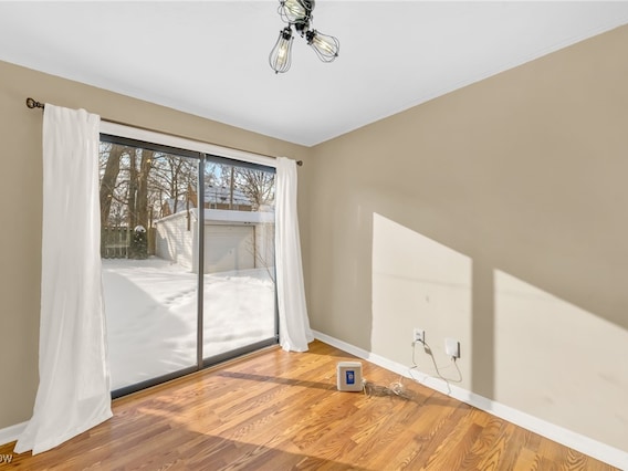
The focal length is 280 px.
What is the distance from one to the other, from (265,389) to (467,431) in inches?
59.6

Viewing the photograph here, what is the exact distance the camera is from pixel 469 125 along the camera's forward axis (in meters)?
2.20

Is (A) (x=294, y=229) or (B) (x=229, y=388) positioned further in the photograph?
(A) (x=294, y=229)

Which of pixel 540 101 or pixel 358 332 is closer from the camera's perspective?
pixel 540 101

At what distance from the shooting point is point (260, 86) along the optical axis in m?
2.20

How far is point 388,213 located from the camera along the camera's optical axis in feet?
9.00

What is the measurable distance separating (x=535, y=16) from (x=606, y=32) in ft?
1.62

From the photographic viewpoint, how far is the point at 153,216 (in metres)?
2.37

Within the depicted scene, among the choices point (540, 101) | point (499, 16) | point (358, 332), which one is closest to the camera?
point (499, 16)

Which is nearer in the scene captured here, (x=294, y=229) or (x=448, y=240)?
(x=448, y=240)

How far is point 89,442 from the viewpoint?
1.72 m

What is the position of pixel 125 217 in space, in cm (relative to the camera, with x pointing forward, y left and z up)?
(224, 157, 15)

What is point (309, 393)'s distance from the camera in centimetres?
231

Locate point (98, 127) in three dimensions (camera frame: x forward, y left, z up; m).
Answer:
(1.99, 1.60, 0.80)

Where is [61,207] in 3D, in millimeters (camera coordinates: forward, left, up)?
(1808, 1716, 190)

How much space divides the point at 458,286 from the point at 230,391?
6.81ft

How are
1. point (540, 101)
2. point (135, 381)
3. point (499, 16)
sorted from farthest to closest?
point (135, 381), point (540, 101), point (499, 16)

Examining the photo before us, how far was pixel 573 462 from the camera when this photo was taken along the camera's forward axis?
165 cm

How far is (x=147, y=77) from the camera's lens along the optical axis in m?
2.03

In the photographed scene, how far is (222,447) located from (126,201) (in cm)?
197

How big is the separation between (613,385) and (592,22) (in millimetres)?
2093

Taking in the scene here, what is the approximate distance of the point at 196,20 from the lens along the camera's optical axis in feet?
5.00

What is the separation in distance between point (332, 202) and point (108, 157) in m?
2.22
